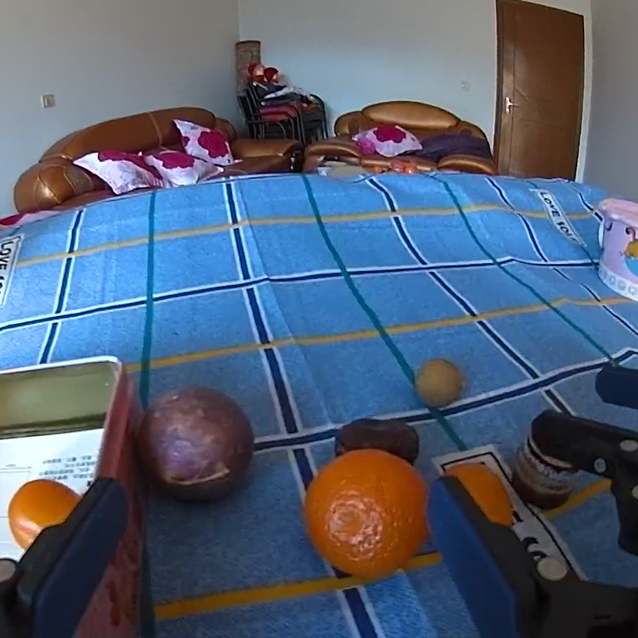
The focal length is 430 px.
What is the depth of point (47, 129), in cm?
207.8
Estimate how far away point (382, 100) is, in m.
3.425
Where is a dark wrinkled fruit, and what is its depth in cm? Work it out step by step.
Location: (390, 436)
Endpoints: (336, 434), (418, 443)
Size in pixels = sqrt((418 - 336)^2 + (443 - 434)^2) = 82 px
Actual size: about 3.6 cm
Depth = focal length * actual size / size in pixels = 430 * 3.6 / 82 = 18.9 cm
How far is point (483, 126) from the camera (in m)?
3.229
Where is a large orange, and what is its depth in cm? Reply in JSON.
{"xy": [367, 502], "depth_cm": 13.4}
